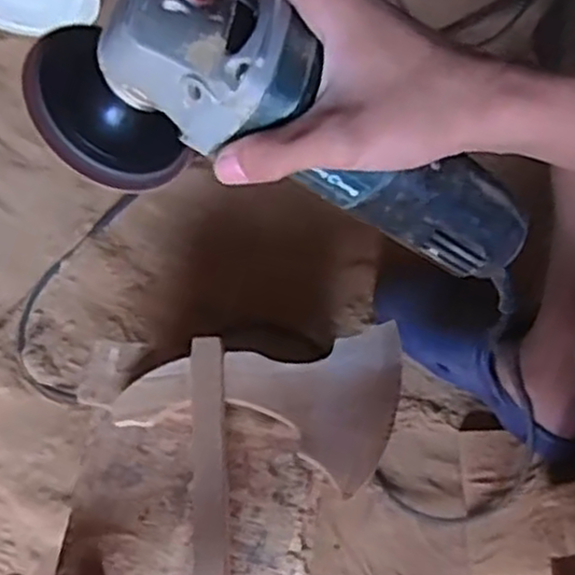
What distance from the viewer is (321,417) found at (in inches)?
25.03

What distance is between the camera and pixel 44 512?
803mm

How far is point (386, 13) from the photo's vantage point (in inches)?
14.22

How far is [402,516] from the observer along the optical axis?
2.560 feet

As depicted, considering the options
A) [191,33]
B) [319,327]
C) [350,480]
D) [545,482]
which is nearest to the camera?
[191,33]

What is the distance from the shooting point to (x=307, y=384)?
0.641m

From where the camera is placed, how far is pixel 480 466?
771mm

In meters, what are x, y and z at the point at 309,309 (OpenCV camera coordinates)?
(0.025, 0.027, 0.870)

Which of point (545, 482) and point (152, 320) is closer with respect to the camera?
point (545, 482)

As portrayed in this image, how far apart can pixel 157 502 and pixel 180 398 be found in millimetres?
91

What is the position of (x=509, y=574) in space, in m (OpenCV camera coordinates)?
(0.221, 0.286, 0.735)

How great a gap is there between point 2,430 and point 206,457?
0.309 metres

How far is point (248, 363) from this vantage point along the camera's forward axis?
64.5 centimetres

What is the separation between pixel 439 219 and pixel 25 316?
599 mm

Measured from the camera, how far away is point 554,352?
0.653 m

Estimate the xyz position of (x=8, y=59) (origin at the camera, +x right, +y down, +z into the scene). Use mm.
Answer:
(-356, -287, 1012)

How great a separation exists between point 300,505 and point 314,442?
5.6 cm

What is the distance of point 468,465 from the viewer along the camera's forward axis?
0.776m

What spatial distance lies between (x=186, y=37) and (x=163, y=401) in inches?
13.71

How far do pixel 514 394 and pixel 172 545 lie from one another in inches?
13.82

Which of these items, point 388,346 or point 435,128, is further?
point 388,346

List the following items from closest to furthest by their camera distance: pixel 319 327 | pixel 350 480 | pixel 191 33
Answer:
pixel 191 33 → pixel 350 480 → pixel 319 327

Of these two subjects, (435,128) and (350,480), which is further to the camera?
(350,480)
